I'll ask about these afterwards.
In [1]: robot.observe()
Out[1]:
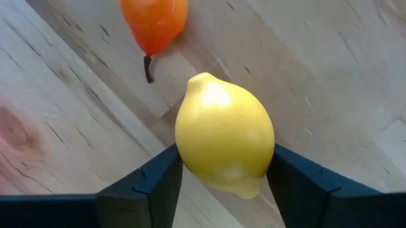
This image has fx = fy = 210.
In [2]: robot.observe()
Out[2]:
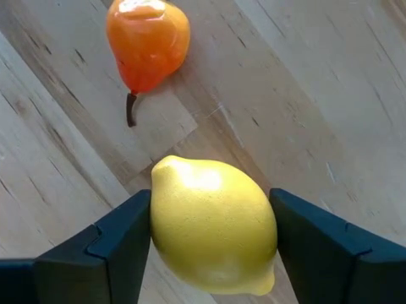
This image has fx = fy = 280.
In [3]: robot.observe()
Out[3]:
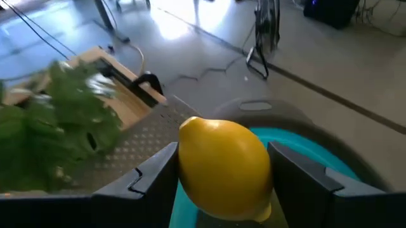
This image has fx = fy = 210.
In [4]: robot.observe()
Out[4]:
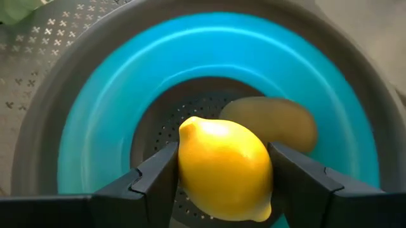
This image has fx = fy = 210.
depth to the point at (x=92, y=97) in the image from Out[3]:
27.3 cm
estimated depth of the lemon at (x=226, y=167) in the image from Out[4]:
8.5 cm
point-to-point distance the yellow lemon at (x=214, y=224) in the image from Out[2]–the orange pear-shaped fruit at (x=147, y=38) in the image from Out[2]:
6.6 cm
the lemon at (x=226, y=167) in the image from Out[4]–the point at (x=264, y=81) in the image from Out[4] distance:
10.8 cm
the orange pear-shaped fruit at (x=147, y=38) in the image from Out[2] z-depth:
9.4 cm
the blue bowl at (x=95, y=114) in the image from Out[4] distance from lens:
12.3 cm
